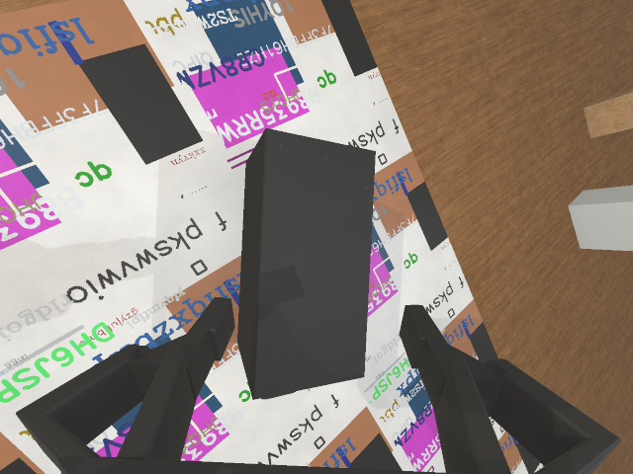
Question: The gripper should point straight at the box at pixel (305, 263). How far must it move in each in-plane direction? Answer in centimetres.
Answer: left: 0.8 cm, up: 0.5 cm

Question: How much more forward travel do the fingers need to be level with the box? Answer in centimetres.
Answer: 3.9 cm

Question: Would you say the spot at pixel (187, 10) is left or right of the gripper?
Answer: left

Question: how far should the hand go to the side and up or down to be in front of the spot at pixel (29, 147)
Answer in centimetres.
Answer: left: 18.4 cm, up: 6.7 cm

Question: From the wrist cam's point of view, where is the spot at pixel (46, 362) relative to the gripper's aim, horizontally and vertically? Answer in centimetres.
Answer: left: 17.8 cm, down: 6.3 cm

